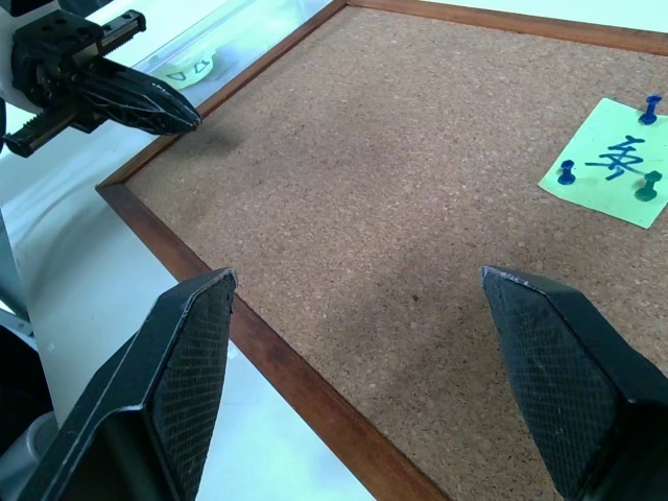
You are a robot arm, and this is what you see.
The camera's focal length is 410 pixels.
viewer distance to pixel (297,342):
19.4 cm
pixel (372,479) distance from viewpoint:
15.1 cm
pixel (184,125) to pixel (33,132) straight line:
8.3 cm
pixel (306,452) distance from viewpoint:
16.5 cm
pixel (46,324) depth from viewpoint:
26.0 cm
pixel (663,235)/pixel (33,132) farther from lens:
pixel (33,132)
